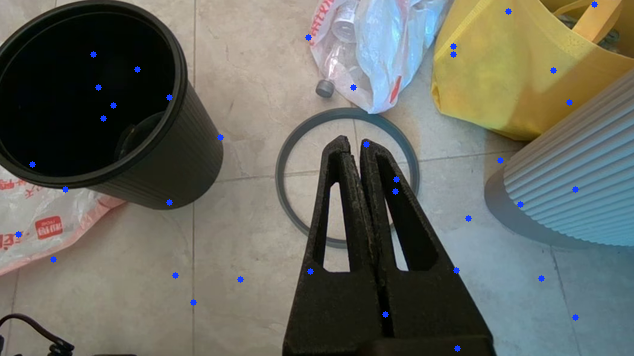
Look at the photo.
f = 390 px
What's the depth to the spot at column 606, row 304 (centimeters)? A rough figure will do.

Somewhere near 63cm.

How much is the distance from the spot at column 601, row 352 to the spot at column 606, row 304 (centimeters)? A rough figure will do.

They're about 8cm apart.

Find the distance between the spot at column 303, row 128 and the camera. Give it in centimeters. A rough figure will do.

Depth: 71cm.

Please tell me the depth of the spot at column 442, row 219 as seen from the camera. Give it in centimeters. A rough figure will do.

Around 66cm.

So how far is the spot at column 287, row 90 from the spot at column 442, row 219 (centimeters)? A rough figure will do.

Roughly 38cm in a straight line.

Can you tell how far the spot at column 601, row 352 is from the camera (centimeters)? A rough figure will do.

61cm or so.

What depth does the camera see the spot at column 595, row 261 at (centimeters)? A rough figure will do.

Looks like 65cm.

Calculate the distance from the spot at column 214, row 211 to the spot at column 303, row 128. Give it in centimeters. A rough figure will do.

Just about 22cm.

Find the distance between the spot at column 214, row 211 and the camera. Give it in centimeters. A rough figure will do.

Approximately 69cm.

